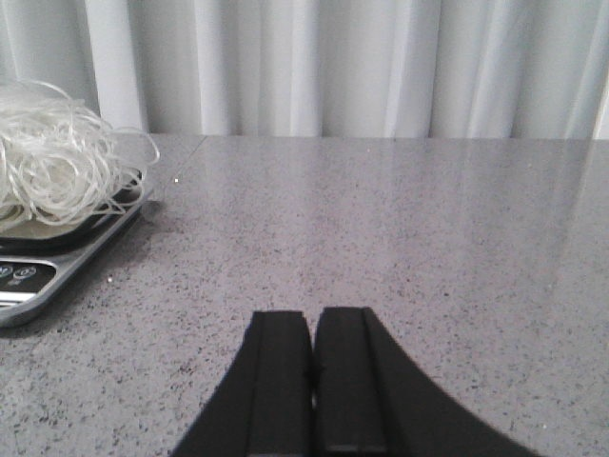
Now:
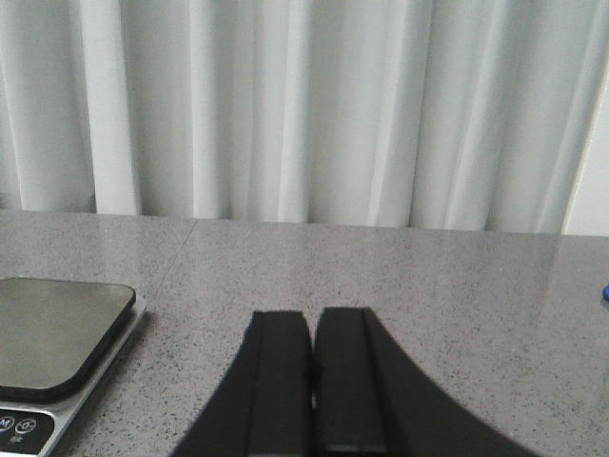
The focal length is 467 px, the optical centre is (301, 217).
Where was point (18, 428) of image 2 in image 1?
[16, 274]
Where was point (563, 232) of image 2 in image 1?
[595, 137]
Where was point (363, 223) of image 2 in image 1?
[379, 134]
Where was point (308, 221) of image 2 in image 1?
[322, 134]
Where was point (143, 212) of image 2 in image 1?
[150, 131]
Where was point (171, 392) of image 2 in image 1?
[180, 258]
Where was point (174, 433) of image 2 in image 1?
[184, 288]
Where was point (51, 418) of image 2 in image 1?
[51, 267]
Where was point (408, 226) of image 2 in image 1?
[428, 135]
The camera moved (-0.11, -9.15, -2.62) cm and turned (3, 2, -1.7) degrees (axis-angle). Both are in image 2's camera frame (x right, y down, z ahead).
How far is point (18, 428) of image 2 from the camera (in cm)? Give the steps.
Same point in image 1: (16, 274)
Lens distortion: small
With the camera's turn undone = (16, 274) rotated by (-3, -2, 1.7) degrees = (-11, 292)
Disparity in y = 292 - 428 = -136 px
Pixels from centre = 292 - 217 = 75 px
Depth = (focal length · move down - pixels from centre · move ahead) / disparity = (467 · (-9.15) - 75 · (-2.62)) / (-136) = (-4273.05 - (-196.5)) / (-136) = -4076.55 / (-136) = 30.0 cm
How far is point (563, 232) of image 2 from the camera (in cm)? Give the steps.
Same point in image 1: (595, 137)
Lens distortion: small
With the camera's turn undone = (595, 137) rotated by (-3, -2, 1.7) degrees = (573, 172)
Disparity in y = 172 - 232 = -60 px
Pixels from centre = 172 - 217 = -45 px
Depth = (focal length · move down - pixels from centre · move ahead) / disparity = (467 · (-9.15) - (-45) · (-2.62)) / (-60) = (-4273.05 - 117.9) / (-60) = -4390.95 / (-60) = 73.2 cm
